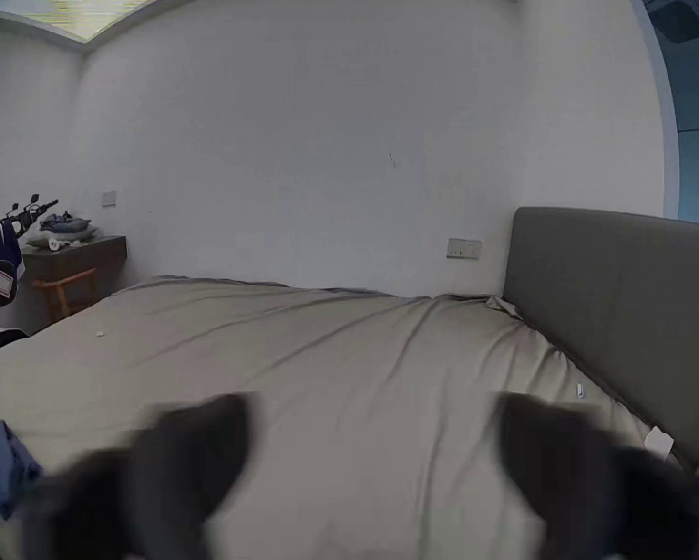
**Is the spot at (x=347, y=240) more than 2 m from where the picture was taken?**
no

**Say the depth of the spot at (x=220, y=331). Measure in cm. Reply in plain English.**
The distance from the camera to the spot at (x=220, y=331) is 82.1 cm.

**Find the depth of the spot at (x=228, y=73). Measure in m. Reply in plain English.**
The camera is separated from the spot at (x=228, y=73) by 1.080 m.

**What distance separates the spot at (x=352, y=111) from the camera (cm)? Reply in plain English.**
Along the camera's viewing axis, the spot at (x=352, y=111) is 111.2 cm out.

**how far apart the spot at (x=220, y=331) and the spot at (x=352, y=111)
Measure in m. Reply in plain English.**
The segment joining the spot at (x=220, y=331) and the spot at (x=352, y=111) has a length of 1.079 m.

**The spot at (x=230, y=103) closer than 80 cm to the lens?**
no

